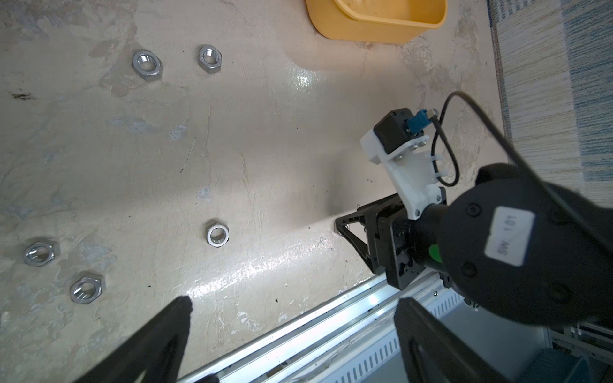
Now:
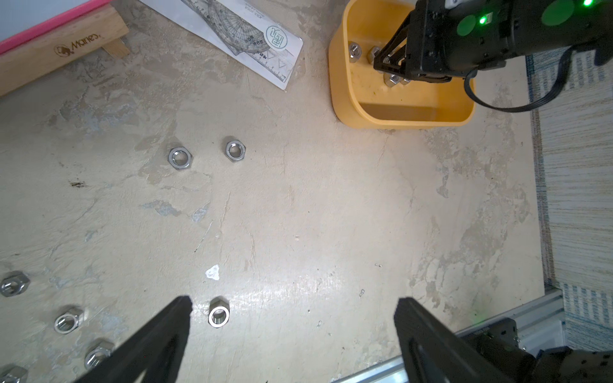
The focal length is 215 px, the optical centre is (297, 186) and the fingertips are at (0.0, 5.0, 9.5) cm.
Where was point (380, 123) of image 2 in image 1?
[361, 18]
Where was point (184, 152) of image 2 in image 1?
[152, 58]
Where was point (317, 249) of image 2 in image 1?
[310, 166]
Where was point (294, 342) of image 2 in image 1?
[299, 260]
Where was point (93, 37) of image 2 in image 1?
out of view
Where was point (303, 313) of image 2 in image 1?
[304, 231]
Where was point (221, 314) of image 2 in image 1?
[219, 234]
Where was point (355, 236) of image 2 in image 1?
[346, 152]
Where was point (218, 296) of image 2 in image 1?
[213, 218]
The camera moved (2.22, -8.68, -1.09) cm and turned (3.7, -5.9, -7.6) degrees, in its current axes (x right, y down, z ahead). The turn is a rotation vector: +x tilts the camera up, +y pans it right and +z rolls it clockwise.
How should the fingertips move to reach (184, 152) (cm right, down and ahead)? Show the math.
Match in image 1: (152, 58)
Lens distortion: small
With the camera's turn undone = (152, 58) rotated by (-3.7, 5.9, 7.6) degrees = (202, 68)
Disparity in y = 68 - 152 = -84 px
Pixels from centre = 68 - 186 = -118 px
Depth = (focal length * move down - pixels from centre * move ahead) / disparity = (215 * (-8.68) - (-118) * (-1.09)) / (-84) = (-1866.2 - 128.62) / (-84) = -1994.82 / (-84) = 23.7 cm
Right of the camera ≈ -12.4 cm
Down from the camera ≈ -3.5 cm
Offset = (right, down, depth) - fingertips = (-12.4, -3.5, 23.7) - (0.0, 5.0, 9.5) = (-12.4, -8.5, 14.2) cm
Between the fingers? no
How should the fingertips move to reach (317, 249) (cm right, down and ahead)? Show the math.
Match in image 1: (310, 166)
Lens distortion: small, but non-square pixels can throw off triangulation
Depth by eye ≈ 30.9 cm
Right of the camera ≈ 2.8 cm
Down from the camera ≈ 8.5 cm
Offset = (right, down, depth) - fingertips = (2.8, 8.5, 30.9) - (0.0, 5.0, 9.5) = (2.8, 3.5, 21.4) cm
Between the fingers? no
